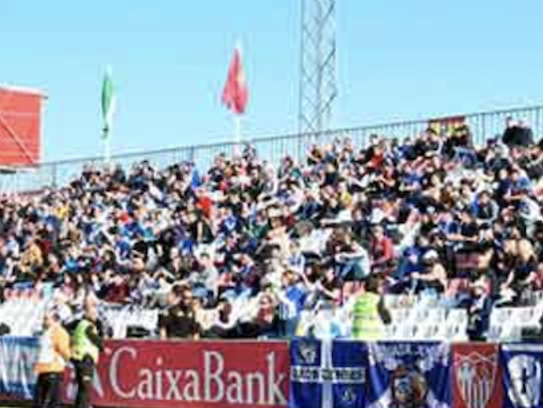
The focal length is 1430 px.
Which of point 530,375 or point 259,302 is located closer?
point 530,375

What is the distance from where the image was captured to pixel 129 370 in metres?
24.3

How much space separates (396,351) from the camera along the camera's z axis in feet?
63.6

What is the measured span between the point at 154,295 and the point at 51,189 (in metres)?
18.6

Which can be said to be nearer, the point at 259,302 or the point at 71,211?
the point at 259,302

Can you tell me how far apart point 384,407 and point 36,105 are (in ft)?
148

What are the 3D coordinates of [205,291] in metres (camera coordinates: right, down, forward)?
(-1.32, 1.75, 29.11)

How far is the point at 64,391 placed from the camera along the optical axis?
25.7 m

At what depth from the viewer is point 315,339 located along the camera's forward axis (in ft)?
68.3

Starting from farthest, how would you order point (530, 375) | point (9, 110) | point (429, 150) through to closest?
point (9, 110)
point (429, 150)
point (530, 375)

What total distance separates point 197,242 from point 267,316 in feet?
29.5

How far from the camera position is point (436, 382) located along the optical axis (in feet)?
61.7

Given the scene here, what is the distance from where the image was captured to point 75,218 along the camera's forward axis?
133 feet

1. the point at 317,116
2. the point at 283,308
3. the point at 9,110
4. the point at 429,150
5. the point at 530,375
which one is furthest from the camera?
the point at 9,110

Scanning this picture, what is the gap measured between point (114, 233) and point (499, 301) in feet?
56.2

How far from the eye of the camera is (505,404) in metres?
17.9

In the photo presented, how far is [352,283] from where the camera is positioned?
25714mm

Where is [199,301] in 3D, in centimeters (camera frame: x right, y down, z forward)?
(-136, 186, 2785)

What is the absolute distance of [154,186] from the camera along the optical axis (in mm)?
39872

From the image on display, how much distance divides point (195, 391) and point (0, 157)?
3918 centimetres

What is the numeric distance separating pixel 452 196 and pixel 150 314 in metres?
6.68

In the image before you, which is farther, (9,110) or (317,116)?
(9,110)

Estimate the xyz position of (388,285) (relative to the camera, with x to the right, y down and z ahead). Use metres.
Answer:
(2.06, 1.43, 25.30)
